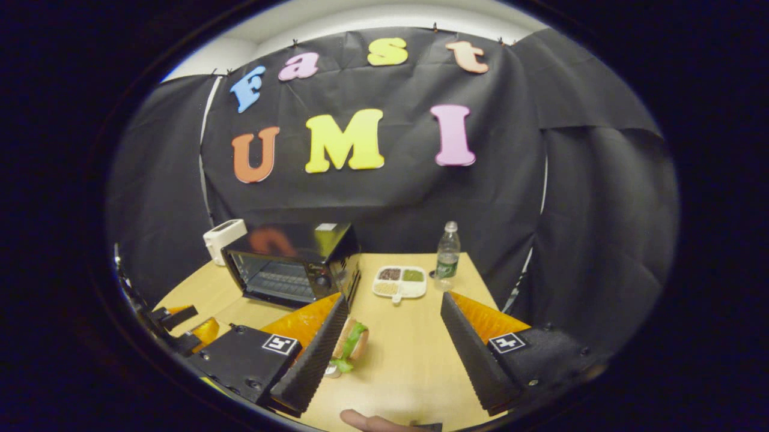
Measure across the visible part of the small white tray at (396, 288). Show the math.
Physical size ~ 15.9 cm
Edge pixels: (372, 283), (426, 286)
Size in pixels = sqrt((426 - 372)**2 + (286 - 283)**2) = 54 px
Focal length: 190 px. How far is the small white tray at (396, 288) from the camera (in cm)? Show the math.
Distance from the camera = focal length * physical size / size in pixels = 190 * 15.9 / 54 = 55.9 cm
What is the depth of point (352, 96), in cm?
66.8
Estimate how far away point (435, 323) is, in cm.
39.0
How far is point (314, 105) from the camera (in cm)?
68.8
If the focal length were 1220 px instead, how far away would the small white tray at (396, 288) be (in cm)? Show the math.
Distance from the camera = focal length * physical size / size in pixels = 1220 * 15.9 / 54 = 359.2 cm
